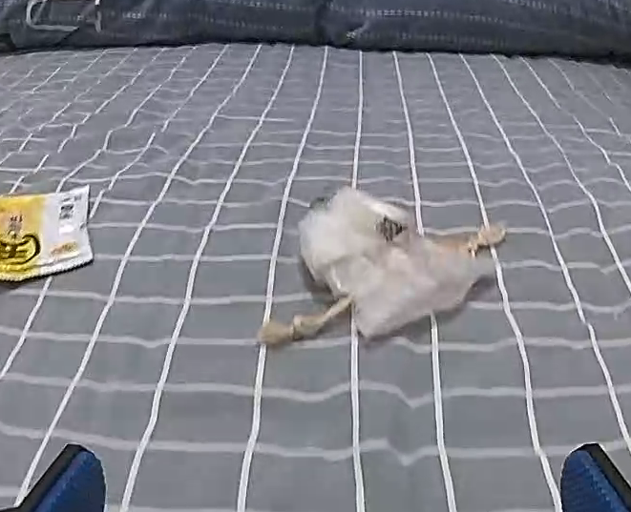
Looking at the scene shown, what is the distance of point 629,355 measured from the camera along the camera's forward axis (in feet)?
0.995

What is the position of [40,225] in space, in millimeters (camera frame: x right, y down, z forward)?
(-202, -25, 399)

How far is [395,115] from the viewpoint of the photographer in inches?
23.79

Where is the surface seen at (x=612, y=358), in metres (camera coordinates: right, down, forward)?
(0.169, 0.057, 0.302)

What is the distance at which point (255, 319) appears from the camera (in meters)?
0.326

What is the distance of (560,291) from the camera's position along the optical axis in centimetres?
35.2

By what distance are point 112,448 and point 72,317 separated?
4.33 inches

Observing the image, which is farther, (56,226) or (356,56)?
(356,56)

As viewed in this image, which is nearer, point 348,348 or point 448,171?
point 348,348

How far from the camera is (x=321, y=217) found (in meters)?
0.346

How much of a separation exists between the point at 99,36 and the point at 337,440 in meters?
0.818

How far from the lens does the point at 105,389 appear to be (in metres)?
0.280

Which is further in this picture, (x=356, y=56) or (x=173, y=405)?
(x=356, y=56)

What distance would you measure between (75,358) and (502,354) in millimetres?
234

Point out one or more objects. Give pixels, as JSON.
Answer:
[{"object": "crumpled clear bag", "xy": [389, 265]}]

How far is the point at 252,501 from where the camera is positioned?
0.224 meters

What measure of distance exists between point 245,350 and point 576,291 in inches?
8.31

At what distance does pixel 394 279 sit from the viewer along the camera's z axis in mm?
320
